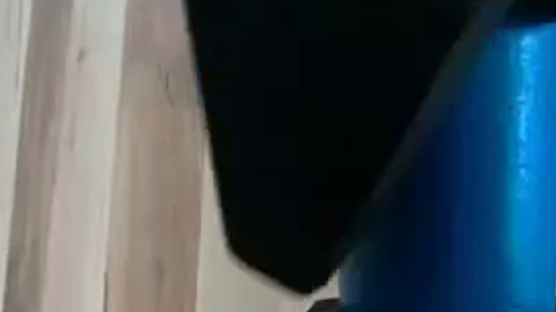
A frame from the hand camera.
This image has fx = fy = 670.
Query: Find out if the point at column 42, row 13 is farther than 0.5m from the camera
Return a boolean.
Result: false
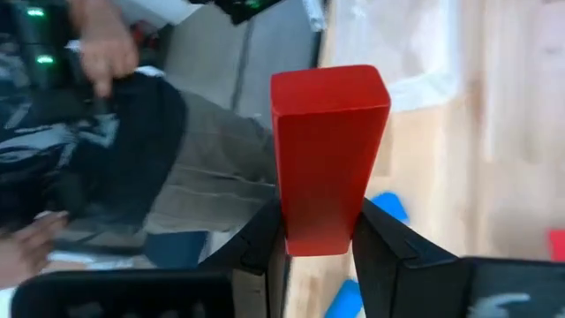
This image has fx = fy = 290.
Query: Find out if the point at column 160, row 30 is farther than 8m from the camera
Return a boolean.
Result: false
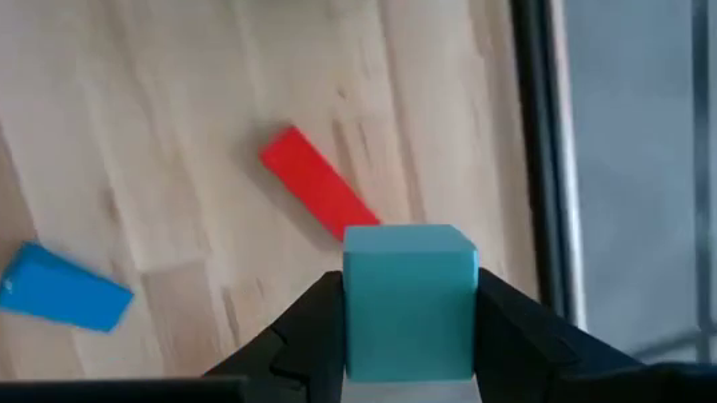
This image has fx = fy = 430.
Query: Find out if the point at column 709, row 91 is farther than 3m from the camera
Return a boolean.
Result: false
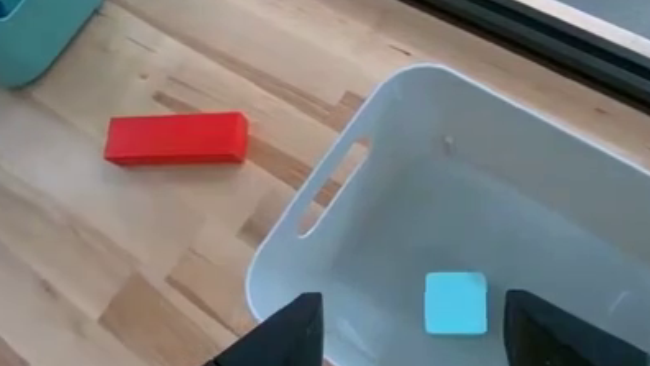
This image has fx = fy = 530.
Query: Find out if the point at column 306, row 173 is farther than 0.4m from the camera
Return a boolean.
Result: false
